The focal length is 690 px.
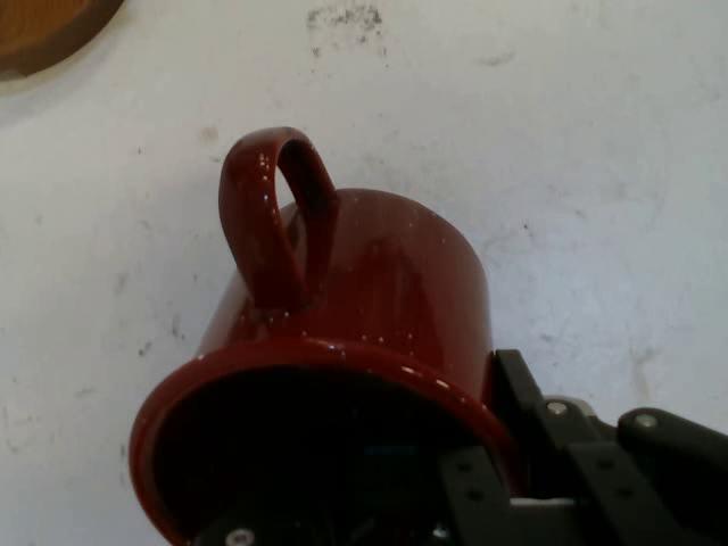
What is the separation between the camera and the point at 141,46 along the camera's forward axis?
1.099 feet

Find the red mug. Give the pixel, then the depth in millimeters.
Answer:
(374, 296), 144 millimeters

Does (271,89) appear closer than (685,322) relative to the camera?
No

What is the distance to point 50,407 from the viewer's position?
0.295m

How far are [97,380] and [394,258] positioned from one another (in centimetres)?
18.7

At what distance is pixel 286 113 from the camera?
1.021ft

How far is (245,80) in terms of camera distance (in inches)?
12.58

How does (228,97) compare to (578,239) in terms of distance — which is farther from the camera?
(228,97)

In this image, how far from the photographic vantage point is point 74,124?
1.084 ft

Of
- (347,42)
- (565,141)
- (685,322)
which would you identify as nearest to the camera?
(685,322)

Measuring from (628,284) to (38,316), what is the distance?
9.82 inches

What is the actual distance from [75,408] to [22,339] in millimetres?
42

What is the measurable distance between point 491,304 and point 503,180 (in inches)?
2.07

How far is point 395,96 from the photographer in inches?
11.94

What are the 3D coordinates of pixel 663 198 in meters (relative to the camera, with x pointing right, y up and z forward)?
(0.116, 0.029, 0.270)

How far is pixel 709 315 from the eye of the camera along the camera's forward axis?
0.256 m

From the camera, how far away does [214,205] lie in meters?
0.306

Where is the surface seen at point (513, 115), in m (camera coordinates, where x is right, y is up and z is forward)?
(0.063, 0.066, 0.291)
